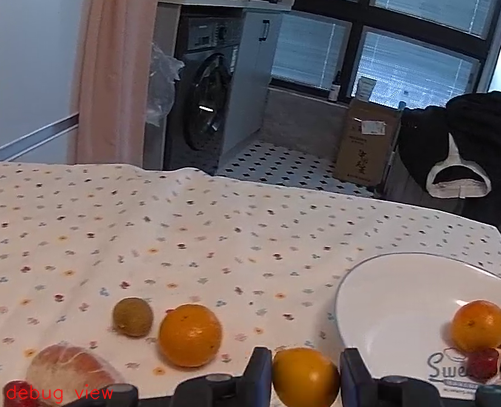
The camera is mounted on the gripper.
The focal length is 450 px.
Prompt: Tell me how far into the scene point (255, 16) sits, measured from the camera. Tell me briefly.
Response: About 86.2 inches.

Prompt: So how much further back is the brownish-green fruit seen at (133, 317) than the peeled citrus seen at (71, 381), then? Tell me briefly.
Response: The brownish-green fruit seen at (133, 317) sits 2.1 inches further back.

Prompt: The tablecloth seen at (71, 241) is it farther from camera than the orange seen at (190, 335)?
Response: yep

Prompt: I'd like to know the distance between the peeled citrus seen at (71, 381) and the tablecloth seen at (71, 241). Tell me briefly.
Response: I'd say 6.8 inches.

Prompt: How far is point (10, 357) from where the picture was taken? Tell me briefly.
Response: I'd estimate 9.7 inches.

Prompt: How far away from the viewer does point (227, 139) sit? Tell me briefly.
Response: Roughly 94.3 inches.

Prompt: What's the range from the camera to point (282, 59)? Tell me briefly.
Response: The camera is 111.7 inches from point (282, 59).

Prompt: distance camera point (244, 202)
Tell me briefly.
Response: 19.4 inches, roughly.

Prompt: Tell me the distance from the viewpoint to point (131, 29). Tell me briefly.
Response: I'd estimate 45.6 inches.

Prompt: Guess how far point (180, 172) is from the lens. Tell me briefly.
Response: That's 20.8 inches.

